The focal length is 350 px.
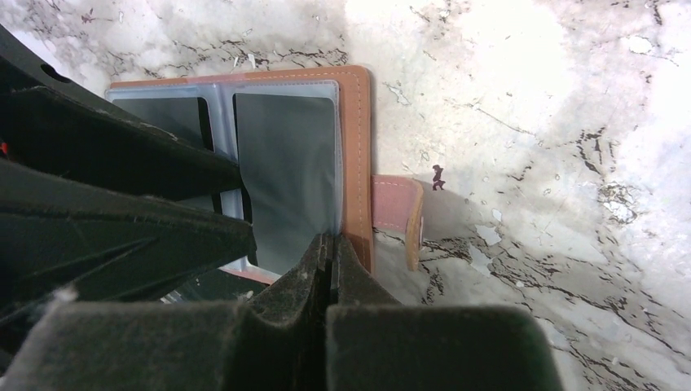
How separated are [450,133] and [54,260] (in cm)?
12.9

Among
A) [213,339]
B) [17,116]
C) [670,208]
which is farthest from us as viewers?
[17,116]

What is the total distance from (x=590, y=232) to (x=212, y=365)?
0.116 meters

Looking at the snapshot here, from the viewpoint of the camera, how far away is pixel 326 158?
0.141 metres

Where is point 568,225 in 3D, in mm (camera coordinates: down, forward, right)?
(9, 110, 69)

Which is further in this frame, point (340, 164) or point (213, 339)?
point (340, 164)

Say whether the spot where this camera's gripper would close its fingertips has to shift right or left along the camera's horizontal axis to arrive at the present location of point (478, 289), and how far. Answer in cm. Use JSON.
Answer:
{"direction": "right", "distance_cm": 5.4}

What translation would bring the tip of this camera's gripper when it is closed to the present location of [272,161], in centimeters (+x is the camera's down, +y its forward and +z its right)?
(-3.5, 0.7, -2.8)

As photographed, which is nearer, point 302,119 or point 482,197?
point 482,197

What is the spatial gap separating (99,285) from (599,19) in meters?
0.167

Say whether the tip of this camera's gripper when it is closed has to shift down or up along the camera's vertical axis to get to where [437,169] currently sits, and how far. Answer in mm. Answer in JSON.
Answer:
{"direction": "up", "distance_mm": 29}

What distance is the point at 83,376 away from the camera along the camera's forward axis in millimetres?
30

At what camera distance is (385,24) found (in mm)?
120

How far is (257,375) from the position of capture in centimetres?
4.1

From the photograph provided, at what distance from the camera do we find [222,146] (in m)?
0.168

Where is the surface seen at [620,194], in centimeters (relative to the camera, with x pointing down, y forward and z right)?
(-0.1, 10.1, 7.9)

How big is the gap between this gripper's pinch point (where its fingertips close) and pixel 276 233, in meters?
0.033

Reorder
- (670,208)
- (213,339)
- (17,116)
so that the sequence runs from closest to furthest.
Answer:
(213,339)
(670,208)
(17,116)

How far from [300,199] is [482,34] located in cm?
9.2

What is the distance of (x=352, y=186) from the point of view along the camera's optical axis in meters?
0.139

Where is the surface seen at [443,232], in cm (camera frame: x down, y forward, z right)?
(1.3, 13.1, 3.6)

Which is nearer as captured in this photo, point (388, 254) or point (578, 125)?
point (578, 125)

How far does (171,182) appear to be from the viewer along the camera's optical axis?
0.159m

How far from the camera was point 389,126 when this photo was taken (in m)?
0.130

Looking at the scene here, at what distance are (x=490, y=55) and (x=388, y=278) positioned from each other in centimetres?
9.2

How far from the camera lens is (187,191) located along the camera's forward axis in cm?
16.4

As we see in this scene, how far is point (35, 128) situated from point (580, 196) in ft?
0.617
